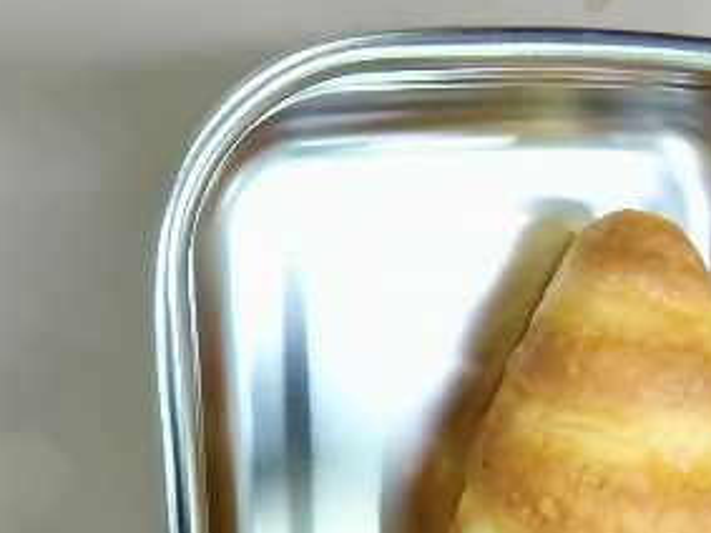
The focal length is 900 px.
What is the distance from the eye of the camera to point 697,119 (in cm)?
18.1

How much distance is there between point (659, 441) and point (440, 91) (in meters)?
0.073

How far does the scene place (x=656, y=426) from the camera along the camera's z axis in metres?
0.150

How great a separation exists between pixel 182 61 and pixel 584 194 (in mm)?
81

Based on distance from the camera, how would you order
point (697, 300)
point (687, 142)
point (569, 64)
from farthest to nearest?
point (687, 142) → point (697, 300) → point (569, 64)

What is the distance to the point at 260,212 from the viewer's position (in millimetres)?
165

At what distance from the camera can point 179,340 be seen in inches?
4.32

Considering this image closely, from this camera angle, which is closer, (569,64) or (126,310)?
(569,64)

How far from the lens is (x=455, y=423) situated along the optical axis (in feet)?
0.590

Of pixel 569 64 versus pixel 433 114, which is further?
pixel 433 114

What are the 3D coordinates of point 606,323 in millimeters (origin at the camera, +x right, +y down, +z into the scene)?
(44, 9, 155)

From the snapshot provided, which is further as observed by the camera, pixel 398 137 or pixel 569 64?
pixel 398 137

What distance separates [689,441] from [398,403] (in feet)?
0.187

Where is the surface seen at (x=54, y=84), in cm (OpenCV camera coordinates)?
(-5.4, -3.5, 15.8)

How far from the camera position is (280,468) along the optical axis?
0.173m

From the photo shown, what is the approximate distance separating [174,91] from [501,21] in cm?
6.5

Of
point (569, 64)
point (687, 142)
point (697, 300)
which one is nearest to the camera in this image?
point (569, 64)

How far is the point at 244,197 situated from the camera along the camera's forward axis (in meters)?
0.163

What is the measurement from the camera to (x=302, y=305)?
0.169 metres

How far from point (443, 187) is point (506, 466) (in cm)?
5.2

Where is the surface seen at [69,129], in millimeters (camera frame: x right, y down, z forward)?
(-52, -26, 160)

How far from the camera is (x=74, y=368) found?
0.540 feet
